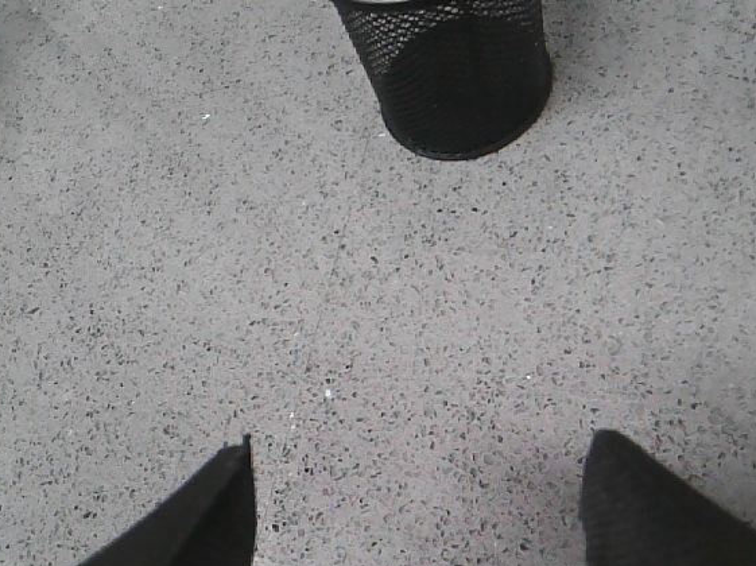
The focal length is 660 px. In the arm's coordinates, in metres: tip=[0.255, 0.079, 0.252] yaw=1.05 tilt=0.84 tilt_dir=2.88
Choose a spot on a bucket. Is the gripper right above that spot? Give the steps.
Bucket: pixel (449, 74)
Spot straight below the gripper: (526, 553)
Gap right in the picture ≈ -0.005 m
Gap up in the picture ≈ 0.172 m
Picture right, in the arm's axes = (cos(yaw), sin(yaw)) = (cos(1.05), sin(1.05)) = (0.498, 0.867)
Picture up, in the arm's axes = (-sin(yaw), cos(yaw)) = (-0.867, 0.498)
Move = gap right · picture right + gap up · picture up = -0.005 · (0.498, 0.867) + 0.172 · (-0.867, 0.498) = (-0.152, 0.081) m
Goal = tip + move = (0.255, 0.079) + (-0.152, 0.081) = (0.103, 0.160) m
Distance to move = √((-0.152)² + 0.081²) = 0.172 m
Lined up (within 0.02 m)? 0.172 ≥ 0.02, so no
